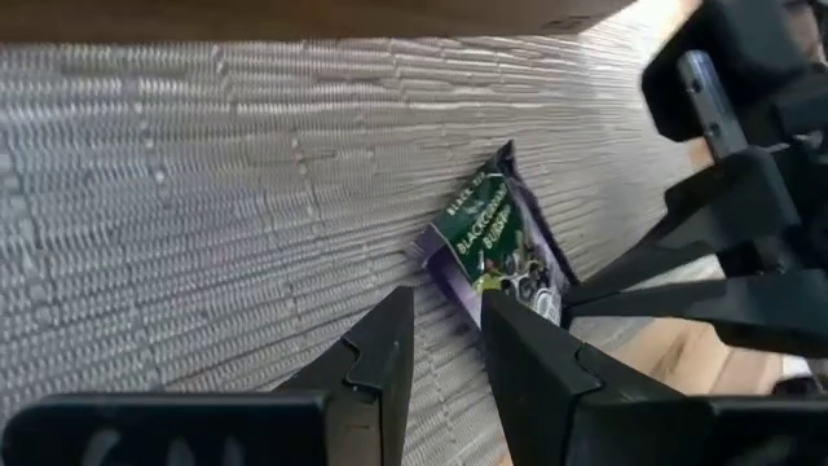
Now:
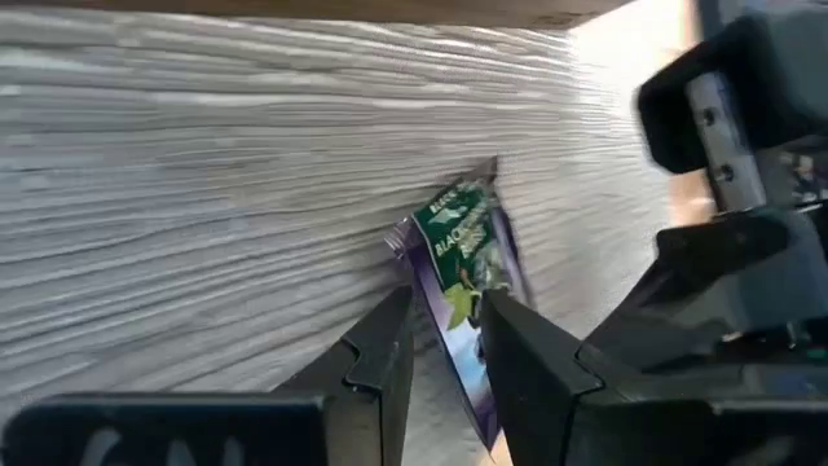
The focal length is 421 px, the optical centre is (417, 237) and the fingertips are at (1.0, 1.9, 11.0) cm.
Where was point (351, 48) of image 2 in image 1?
[389, 61]
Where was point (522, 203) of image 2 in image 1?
[548, 193]
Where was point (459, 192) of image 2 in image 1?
[477, 187]
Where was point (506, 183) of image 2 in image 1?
[531, 174]
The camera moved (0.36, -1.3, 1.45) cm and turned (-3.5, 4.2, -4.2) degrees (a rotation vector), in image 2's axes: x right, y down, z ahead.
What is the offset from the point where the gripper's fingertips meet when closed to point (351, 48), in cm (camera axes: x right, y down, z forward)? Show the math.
Match in image 1: (389, 61)
Lens distortion: small
Corrected for the turn = (389, 61) rotated by (3.5, -4.2, 4.2) degrees = (371, 26)
Parallax in y = 26 - 48 = -22 px
Pixels from centre = 26 - 237 = -211 px
Depth = (focal length · move down - pixels from centre · move ahead) / parallax = (421 · (-1.3) - (-211) · 1.45) / (-22) = (-547.3 - (-305.95)) / (-22) = -241.35 / (-22) = 11.0 cm
Right of the camera = (x - centre x) · depth / focal length = (351 - 417) · 11.0 / 421 = -1.7 cm
Down from the camera = (y - centre y) · depth / focal length = (48 - 237) · 11.0 / 421 = -4.9 cm
Offset = (right, down, depth) - fingertips = (-1.7, -4.9, 11.0) - (1.0, 1.9, 11.0) = (-2.7, -6.8, 0.0) cm
Between the fingers? no
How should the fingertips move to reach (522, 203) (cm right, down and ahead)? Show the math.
Match in image 1: (548, 193)
Lens distortion: small
Corrected for the turn = (548, 193) rotated by (3.5, -4.2, 4.2) degrees = (519, 176)
Parallax in y = 176 - 203 = -27 px
Pixels from centre = 176 - 237 = -61 px
Depth = (focal length · move down - pixels from centre · move ahead) / parallax = (421 · (-1.3) - (-61) · 1.45) / (-27) = (-547.3 - (-88.45)) / (-27) = -458.85 / (-27) = 17.0 cm
Right of the camera = (x - centre x) · depth / focal length = (522 - 417) · 17.0 / 421 = 4.2 cm
Down from the camera = (y - centre y) · depth / focal length = (203 - 237) · 17.0 / 421 = -1.4 cm
Offset = (right, down, depth) - fingertips = (4.2, -1.4, 17.0) - (1.0, 1.9, 11.0) = (3.2, -3.3, 6.0) cm
Between the fingers? no
